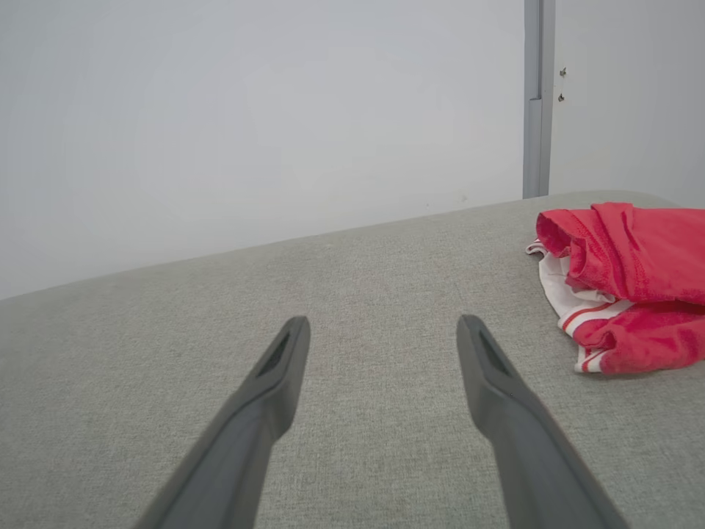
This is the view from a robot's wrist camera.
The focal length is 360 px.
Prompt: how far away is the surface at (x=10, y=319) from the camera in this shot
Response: 47.3 centimeters, roughly.

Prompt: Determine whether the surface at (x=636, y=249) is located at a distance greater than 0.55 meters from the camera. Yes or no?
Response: No

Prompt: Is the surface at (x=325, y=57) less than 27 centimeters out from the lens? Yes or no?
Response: No

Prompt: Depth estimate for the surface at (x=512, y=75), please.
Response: About 54.4 centimeters.

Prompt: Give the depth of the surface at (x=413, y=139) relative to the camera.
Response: It's roughly 60.0 centimeters from the lens.

